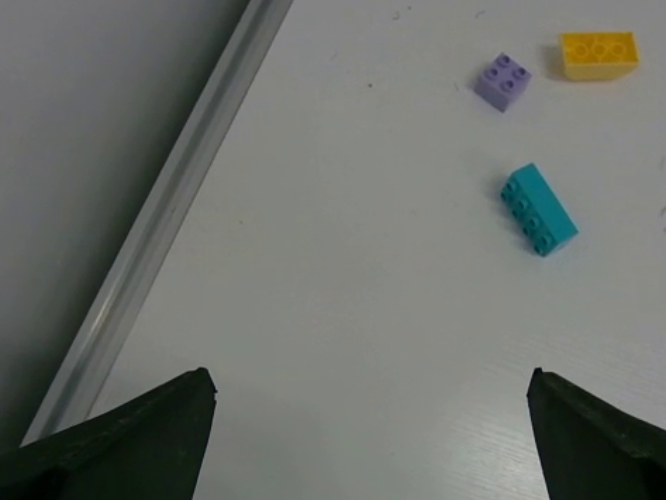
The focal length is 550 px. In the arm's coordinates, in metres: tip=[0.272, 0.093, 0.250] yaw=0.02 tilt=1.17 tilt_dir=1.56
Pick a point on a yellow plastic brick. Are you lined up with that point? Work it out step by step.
Yellow plastic brick: at (593, 55)
Where the gripper would land if it went straight down: (356, 442)
Error right in the image ~ 0.189 m
Error up in the image ~ 0.307 m
Image right, in the arm's axes = (cos(yaw), sin(yaw)) = (cos(0.02), sin(0.02)) = (1.000, 0.020)
Image up, in the arm's axes = (-sin(yaw), cos(yaw)) = (-0.020, 1.000)
Move = error right * image right + error up * image up = 0.189 * (1.000, 0.020) + 0.307 * (-0.020, 1.000) = (0.183, 0.311) m
New position = tip + move = (0.272, 0.093) + (0.183, 0.311) = (0.455, 0.404) m
Distance to move = sqrt(0.183**2 + 0.311**2) = 0.361 m
Lined up (within 0.02 m)? 0.361 >= 0.02, so no
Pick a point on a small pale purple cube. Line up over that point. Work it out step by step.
Small pale purple cube: at (503, 80)
Where the gripper would land if it went straight down: (356, 442)
Error right in the image ~ 0.113 m
Error up in the image ~ 0.279 m
Image right, in the arm's axes = (cos(yaw), sin(yaw)) = (cos(0.02), sin(0.02)) = (1.000, 0.020)
Image up, in the arm's axes = (-sin(yaw), cos(yaw)) = (-0.020, 1.000)
Move = error right * image right + error up * image up = 0.113 * (1.000, 0.020) + 0.279 * (-0.020, 1.000) = (0.107, 0.281) m
New position = tip + move = (0.272, 0.093) + (0.107, 0.281) = (0.379, 0.374) m
Distance to move = sqrt(0.107**2 + 0.281**2) = 0.301 m
Lined up to begin with (within 0.02 m)? 0.301 >= 0.02, so no
